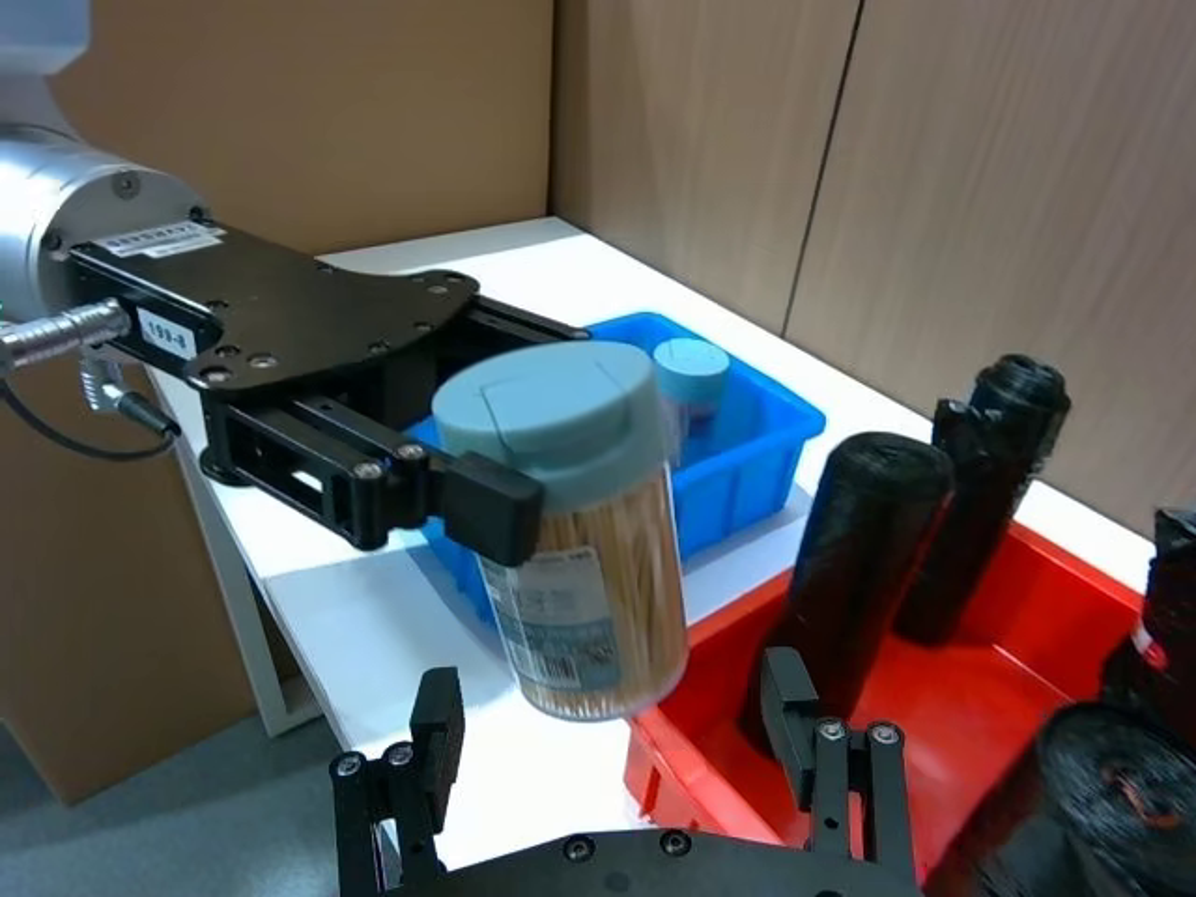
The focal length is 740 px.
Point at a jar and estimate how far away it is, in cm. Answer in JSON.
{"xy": [567, 412], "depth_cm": 14.2}
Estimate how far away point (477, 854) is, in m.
0.30
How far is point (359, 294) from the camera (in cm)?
18.8
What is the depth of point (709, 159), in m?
0.70
